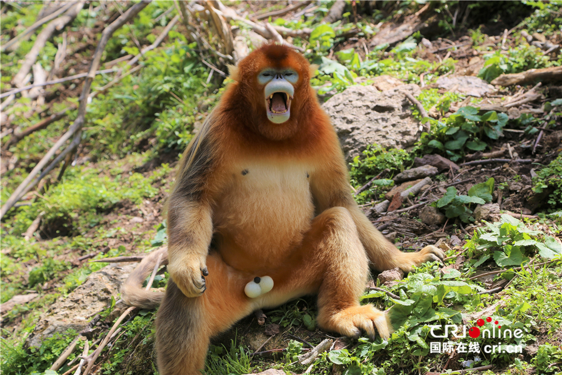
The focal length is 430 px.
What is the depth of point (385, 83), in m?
5.246
